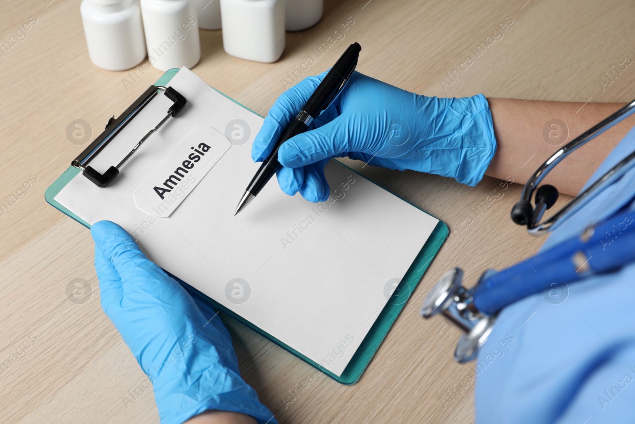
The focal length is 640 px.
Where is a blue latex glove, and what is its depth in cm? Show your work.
Pixel: (379, 134)
Edges: (255, 138), (493, 131)
Span in the image = √((493 - 255)² + (138 - 131)²) = 238 px
Physical span ≈ 18.5 cm
Depth = focal length × physical span / span in the image = 640 × 18.5 / 238 = 49.7 cm
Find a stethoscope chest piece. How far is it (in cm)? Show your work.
Pixel: (458, 313)
Edges: (441, 277), (478, 350)
Span in the image = √((478 - 441)² + (350 - 277)²) = 82 px
Physical span ≈ 3.9 cm
Depth = focal length × physical span / span in the image = 640 × 3.9 / 82 = 30.4 cm
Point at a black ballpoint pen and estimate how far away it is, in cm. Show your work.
Pixel: (304, 119)
Edges: (233, 214), (359, 45)
Span in the image = √((359 - 233)² + (214 - 45)²) = 211 px
Physical span ≈ 15.3 cm
Depth = focal length × physical span / span in the image = 640 × 15.3 / 211 = 46.4 cm
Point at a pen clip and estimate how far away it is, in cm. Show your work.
Pixel: (339, 88)
Edges: (320, 113), (357, 62)
Span in the image = √((357 - 320)² + (113 - 62)²) = 63 px
Physical span ≈ 4.6 cm
Depth = focal length × physical span / span in the image = 640 × 4.6 / 63 = 46.7 cm
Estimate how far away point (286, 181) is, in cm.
46.5
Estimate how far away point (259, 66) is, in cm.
55.7
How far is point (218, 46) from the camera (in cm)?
56.8
